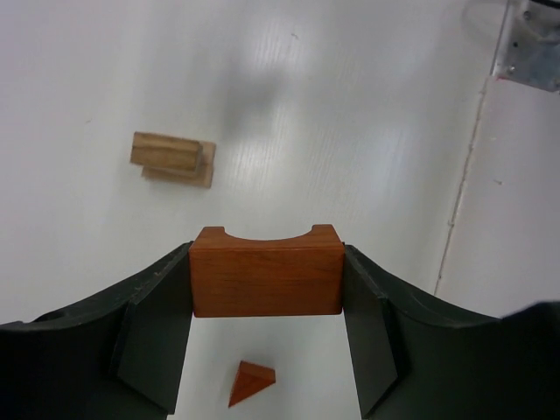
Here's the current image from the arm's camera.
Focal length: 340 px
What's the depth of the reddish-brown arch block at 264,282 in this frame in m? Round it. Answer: roughly 0.13 m
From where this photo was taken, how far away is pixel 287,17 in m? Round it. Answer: roughly 0.39 m
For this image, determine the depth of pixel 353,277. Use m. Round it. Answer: roughly 0.12 m
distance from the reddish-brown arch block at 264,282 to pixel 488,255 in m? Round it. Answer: roughly 0.38 m
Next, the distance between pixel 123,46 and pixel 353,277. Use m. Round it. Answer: roughly 0.39 m
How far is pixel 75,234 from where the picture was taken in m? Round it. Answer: roughly 0.38 m
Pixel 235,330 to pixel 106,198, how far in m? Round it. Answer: roughly 0.21 m
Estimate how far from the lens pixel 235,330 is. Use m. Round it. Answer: roughly 0.39 m
